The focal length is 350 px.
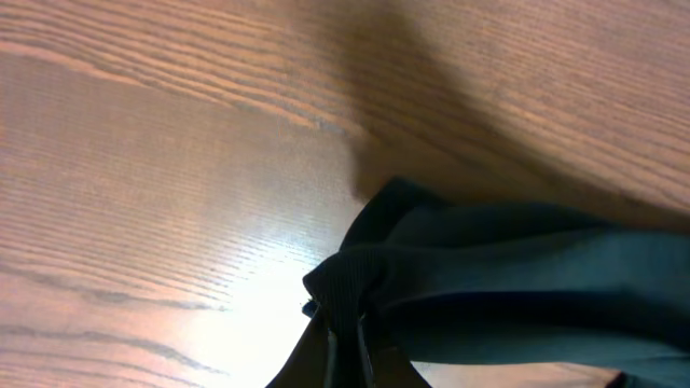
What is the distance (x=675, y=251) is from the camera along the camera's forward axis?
0.32m

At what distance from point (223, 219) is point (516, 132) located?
0.943ft

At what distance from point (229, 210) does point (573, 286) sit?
12.52 inches

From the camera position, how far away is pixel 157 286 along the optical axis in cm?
32.3

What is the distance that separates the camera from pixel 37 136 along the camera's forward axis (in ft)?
1.01

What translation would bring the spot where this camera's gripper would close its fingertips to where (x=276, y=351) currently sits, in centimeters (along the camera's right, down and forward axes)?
(-6.7, 11.7, 23.9)

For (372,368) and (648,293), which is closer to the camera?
(372,368)

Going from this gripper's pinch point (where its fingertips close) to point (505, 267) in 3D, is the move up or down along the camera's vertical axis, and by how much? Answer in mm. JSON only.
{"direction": "down", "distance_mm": 30}

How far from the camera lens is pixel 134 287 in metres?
0.32

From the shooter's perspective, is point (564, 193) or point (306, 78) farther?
point (564, 193)

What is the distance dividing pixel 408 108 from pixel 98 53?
280 mm

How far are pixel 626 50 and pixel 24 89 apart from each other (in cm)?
55.4

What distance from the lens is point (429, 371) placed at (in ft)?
1.11

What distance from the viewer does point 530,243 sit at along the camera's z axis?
1.012 feet

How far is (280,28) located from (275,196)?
15.2cm

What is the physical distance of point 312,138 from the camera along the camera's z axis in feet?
1.05

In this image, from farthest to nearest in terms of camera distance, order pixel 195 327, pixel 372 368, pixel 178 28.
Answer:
pixel 195 327
pixel 178 28
pixel 372 368

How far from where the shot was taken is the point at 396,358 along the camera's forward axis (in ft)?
0.21

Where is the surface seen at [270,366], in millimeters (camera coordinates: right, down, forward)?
(-75, 166, 335)

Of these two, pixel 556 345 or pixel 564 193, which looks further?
pixel 564 193

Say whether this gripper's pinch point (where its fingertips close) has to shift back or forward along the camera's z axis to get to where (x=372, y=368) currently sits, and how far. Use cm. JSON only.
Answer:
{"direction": "back", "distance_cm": 3.5}

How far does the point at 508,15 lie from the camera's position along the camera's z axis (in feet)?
1.06

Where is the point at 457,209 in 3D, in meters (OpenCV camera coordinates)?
(0.101, 0.014, 0.322)

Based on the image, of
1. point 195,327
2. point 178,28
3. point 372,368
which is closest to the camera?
point 372,368

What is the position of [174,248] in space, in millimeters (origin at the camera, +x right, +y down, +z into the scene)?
(-160, 50, 322)

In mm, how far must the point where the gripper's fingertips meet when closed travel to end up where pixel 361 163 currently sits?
239

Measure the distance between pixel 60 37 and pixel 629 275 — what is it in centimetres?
54.9
